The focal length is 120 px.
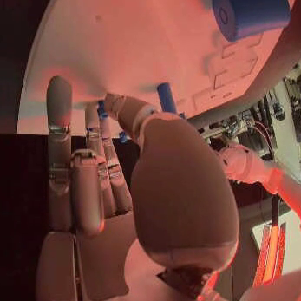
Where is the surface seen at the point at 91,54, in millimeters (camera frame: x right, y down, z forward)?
(-45, -60, 71)

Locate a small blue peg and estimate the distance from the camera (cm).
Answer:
(166, 97), 12.6 cm

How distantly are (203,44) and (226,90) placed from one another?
0.520 ft

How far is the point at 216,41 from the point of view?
9.3 cm

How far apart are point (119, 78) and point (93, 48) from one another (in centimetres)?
4.4

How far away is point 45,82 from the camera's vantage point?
68 mm

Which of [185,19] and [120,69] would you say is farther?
[120,69]

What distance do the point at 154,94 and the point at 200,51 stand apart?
0.079m

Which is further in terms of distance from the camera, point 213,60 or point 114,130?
point 114,130

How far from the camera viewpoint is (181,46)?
9.5cm

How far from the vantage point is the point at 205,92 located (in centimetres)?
20.2

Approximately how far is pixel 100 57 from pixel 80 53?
0.67 inches

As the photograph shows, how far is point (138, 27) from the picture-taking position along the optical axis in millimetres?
66

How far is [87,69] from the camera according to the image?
8.1cm

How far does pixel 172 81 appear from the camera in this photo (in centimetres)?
15.0

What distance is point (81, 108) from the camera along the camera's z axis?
0.125 meters

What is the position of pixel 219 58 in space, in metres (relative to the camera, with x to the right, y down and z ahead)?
(0.083, -0.083, 0.107)

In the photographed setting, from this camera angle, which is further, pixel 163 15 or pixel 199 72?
pixel 199 72
